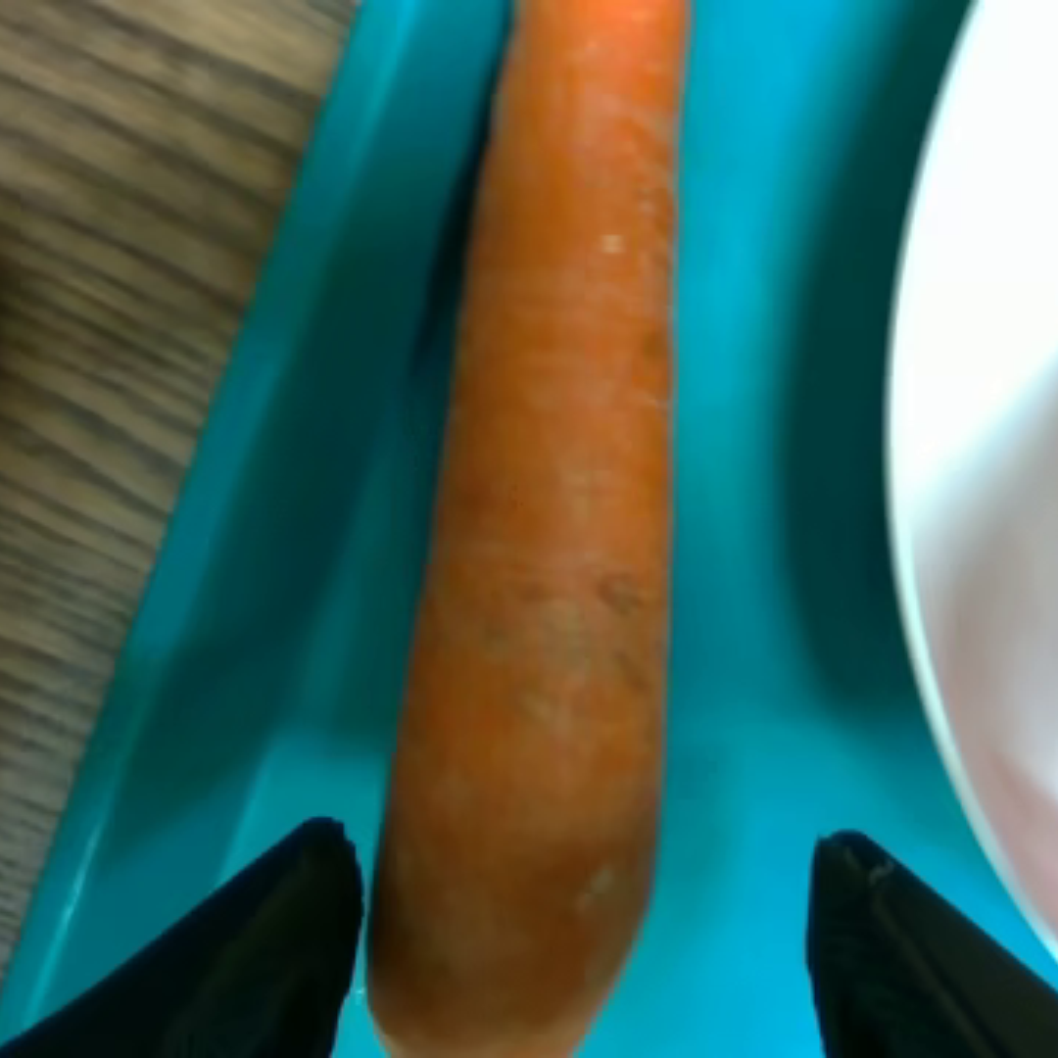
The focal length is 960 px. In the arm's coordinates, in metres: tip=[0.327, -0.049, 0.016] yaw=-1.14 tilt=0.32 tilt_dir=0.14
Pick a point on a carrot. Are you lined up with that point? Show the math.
Carrot: at (515, 856)
Spot straight below the gripper: (578, 869)
Gap right in the image ≈ -0.006 m
Gap up in the image ≈ 0.008 m
Image right, in the arm's axes = (cos(yaw), sin(yaw)) = (cos(-1.14), sin(-1.14)) = (0.418, -0.909)
Image up, in the arm's axes = (-sin(yaw), cos(yaw)) = (0.909, 0.418)
Move = gap right × image right + gap up × image up = -0.006 × (0.418, -0.909) + 0.008 × (0.909, 0.418) = (0.005, 0.009) m
New position = tip + move = (0.327, -0.049) + (0.005, 0.009) = (0.332, -0.040) m
Distance to move = √(0.005² + 0.009²) = 0.010 m
Lined up (within 0.02 m)? 0.010 < 0.02, so yes
